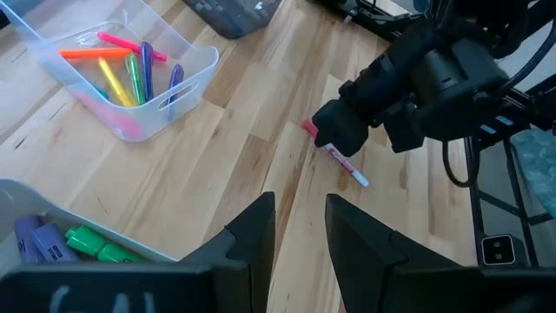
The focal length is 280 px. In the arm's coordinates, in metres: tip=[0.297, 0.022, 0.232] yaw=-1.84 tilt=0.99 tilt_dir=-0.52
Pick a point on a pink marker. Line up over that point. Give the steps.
Pink marker: pixel (105, 36)
Going straight down, the gripper lands at: (212, 295)
Offset right in the image ≈ -0.187 m
Offset up in the image ≈ 0.294 m
Image right, in the arm's axes = (cos(yaw), sin(yaw)) = (cos(-1.84), sin(-1.84)) = (-0.266, -0.964)
Image up, in the arm's axes = (-sin(yaw), cos(yaw)) = (0.964, -0.266)
Move = offset right × image right + offset up × image up = -0.187 × (-0.266, -0.964) + 0.294 × (0.964, -0.266) = (0.333, 0.102) m
Goal = tip + move = (0.297, 0.022) + (0.333, 0.102) = (0.630, 0.124) m
Distance to move = √(0.333² + 0.102²) = 0.348 m
Lined up before moving (within 0.02 m)? 0.348 ≥ 0.02, so no
